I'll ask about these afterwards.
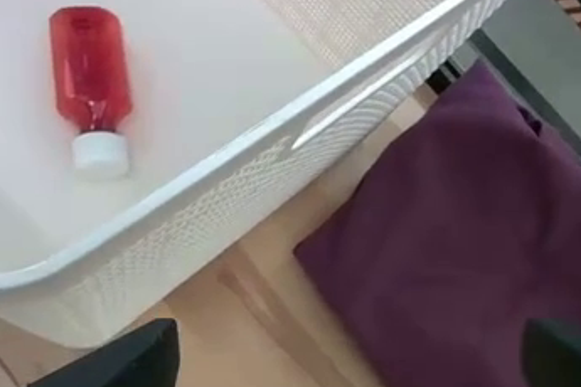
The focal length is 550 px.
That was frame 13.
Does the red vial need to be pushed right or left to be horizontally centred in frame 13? right
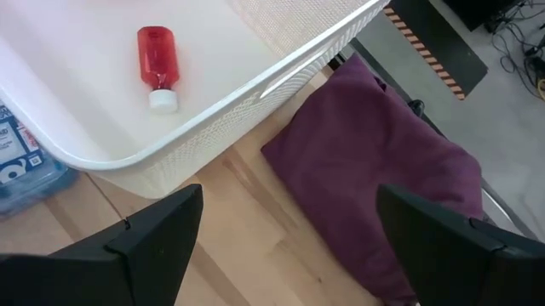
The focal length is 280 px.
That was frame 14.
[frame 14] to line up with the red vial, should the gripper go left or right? left
